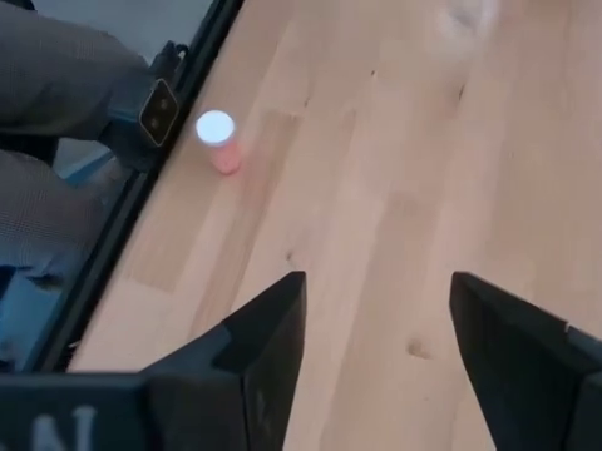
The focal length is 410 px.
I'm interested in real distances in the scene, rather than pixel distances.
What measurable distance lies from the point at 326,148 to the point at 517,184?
0.586 ft

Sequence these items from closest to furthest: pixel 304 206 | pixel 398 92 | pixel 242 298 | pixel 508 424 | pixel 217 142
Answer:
pixel 508 424, pixel 217 142, pixel 242 298, pixel 304 206, pixel 398 92

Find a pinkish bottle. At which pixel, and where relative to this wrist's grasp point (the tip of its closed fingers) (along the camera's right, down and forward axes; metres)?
(216, 139), offset (-0.081, -0.080, 0.189)

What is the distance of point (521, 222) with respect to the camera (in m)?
0.344

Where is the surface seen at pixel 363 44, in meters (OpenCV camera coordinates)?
(0.063, -0.182, 0.400)

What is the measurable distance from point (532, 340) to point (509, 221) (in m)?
0.317

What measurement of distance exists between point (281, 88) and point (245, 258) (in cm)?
16.6

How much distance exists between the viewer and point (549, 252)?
13.21 inches

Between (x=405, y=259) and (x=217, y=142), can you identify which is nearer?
(x=217, y=142)

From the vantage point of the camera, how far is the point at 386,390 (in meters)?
0.303

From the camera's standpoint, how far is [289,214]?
345 millimetres

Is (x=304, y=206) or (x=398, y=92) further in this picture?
(x=398, y=92)

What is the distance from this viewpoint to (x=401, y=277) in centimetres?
32.9

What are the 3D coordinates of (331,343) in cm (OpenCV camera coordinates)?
(2.4, 9.1, 31.3)

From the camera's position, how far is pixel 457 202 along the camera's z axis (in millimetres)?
349

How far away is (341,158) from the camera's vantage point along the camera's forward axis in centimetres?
36.1

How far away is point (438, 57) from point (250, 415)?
415 millimetres

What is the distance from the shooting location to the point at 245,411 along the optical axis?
0.201 feet
